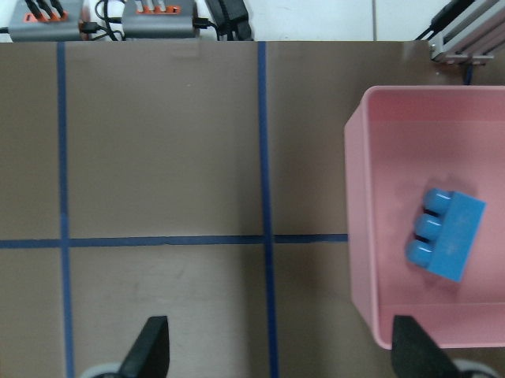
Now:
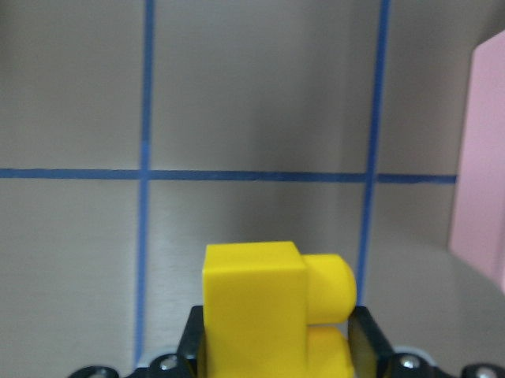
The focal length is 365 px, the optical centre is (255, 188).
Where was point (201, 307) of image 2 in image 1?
on the gripper
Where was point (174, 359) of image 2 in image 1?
on the gripper
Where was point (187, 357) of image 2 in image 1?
on the gripper
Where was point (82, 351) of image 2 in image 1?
out of view
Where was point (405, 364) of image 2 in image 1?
on the gripper
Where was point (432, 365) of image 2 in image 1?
on the gripper
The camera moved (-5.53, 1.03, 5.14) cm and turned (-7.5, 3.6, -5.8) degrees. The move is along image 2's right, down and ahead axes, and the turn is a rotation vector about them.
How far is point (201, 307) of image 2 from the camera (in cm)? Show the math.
In image 1: it moves with the camera, so can't triangulate
Depth ≈ 14.9 cm
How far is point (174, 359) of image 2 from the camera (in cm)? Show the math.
In image 1: it moves with the camera, so can't triangulate
Depth ≈ 11.1 cm
